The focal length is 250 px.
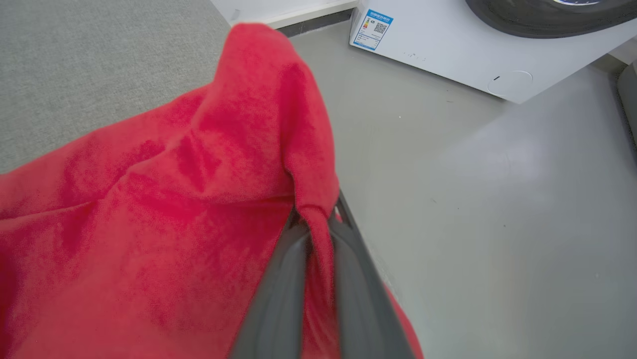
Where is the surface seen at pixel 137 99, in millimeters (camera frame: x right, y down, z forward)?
(-128, -54, 171)

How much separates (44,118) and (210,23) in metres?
0.15

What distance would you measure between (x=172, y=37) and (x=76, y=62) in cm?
7.2

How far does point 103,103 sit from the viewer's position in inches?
6.39

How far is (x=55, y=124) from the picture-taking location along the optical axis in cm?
14.9

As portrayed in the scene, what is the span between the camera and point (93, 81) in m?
0.17

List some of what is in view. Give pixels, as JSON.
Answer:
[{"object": "white washing machine", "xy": [447, 49]}, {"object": "garment", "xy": [174, 199]}]

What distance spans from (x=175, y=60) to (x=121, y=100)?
2.11 inches

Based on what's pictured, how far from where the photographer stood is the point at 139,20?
0.20 meters

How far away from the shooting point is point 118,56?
0.588 ft

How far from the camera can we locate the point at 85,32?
0.18 m

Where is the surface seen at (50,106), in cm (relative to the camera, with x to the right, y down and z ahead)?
(-17.6, -4.5, 15.1)

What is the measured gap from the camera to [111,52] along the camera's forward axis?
179 mm

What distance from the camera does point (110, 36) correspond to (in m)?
0.18
